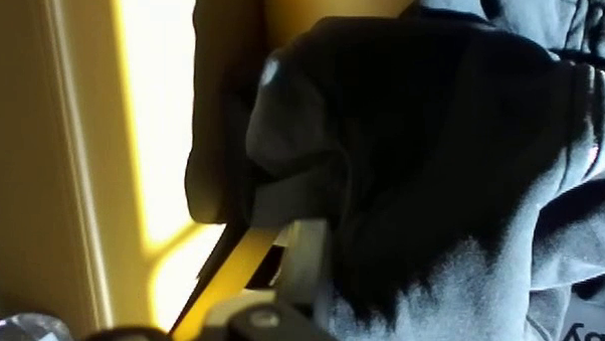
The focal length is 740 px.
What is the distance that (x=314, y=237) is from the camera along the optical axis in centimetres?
14.7

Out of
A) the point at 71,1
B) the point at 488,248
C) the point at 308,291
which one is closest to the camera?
the point at 308,291

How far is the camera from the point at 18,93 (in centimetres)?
53.3

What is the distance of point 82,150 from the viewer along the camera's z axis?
1.762ft

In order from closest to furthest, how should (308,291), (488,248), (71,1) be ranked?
(308,291) < (488,248) < (71,1)

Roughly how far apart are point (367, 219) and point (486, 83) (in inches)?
4.06

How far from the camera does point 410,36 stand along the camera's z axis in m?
0.447

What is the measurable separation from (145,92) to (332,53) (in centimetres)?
17.9

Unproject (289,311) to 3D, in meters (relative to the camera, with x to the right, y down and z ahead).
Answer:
(-0.002, 0.022, 0.119)

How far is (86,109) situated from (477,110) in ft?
0.929

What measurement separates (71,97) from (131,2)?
8.9 cm

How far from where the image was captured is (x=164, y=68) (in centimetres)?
60.5

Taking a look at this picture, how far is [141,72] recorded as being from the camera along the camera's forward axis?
1.904 ft

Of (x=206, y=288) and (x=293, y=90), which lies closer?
(x=293, y=90)

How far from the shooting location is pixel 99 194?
553mm

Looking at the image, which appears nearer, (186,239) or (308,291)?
(308,291)

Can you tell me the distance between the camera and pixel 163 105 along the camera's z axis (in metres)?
0.609

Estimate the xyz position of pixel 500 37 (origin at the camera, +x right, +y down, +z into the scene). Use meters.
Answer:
(0.115, -0.077, 0.416)

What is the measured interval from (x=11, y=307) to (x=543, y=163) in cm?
43.4

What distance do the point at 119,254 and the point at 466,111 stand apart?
0.306 m

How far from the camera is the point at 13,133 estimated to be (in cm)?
54.6

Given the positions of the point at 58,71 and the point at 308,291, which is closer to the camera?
the point at 308,291

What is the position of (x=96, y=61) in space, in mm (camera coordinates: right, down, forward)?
(-141, -76, 538)
